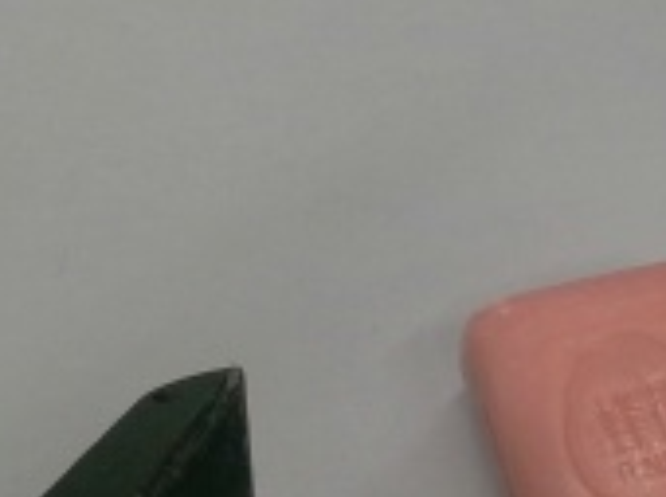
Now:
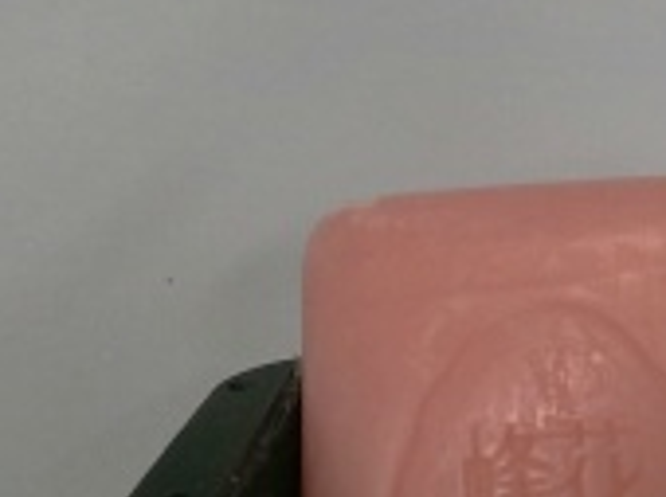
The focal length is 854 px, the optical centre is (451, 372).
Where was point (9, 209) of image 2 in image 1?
[269, 284]
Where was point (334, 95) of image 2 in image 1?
[470, 228]
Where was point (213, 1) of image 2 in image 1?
[392, 170]
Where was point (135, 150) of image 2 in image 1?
[347, 254]
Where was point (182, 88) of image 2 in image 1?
[375, 219]
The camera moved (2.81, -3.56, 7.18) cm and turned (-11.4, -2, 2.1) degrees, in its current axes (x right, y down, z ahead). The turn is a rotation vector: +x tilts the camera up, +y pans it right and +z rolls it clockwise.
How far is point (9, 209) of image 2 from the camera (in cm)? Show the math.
Match in image 1: (269, 284)
Lens distortion: small
With the camera's turn undone = (269, 284) rotated by (11.4, 2, -2.1) degrees = (287, 114)
Parallax in x = 287 - 9 = 278 px
Pixels from centre = 287 - 451 = -164 px
Depth = (focal length × move right - pixels from centre × move ahead) / parallax = (854 × 2.81 - (-164) × 7.18) / 278 = (2399.74 - (-1177.52)) / 278 = 3577.26 / 278 = 12.9 cm
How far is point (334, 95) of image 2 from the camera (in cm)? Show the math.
Match in image 1: (470, 228)
Lens distortion: small
With the camera's turn undone = (470, 228) rotated by (11.4, 2, -2.1) degrees = (493, 43)
Parallax in x = 493 - 334 = 159 px
Pixels from centre = 493 - 451 = 42 px
Depth = (focal length × move right - pixels from centre × move ahead) / parallax = (854 × 2.81 - 42 × 7.18) / 159 = (2399.74 - 301.56) / 159 = 2098.18 / 159 = 13.2 cm
